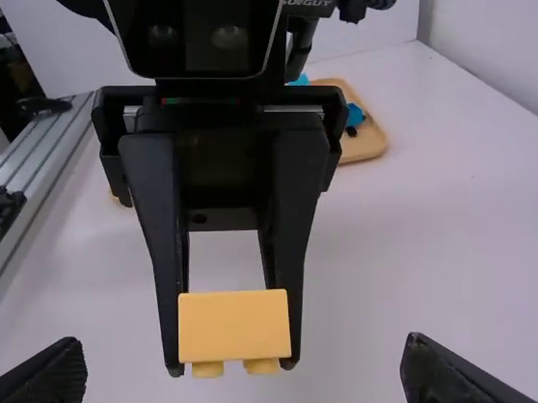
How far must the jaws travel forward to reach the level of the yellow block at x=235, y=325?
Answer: 1.5 cm.
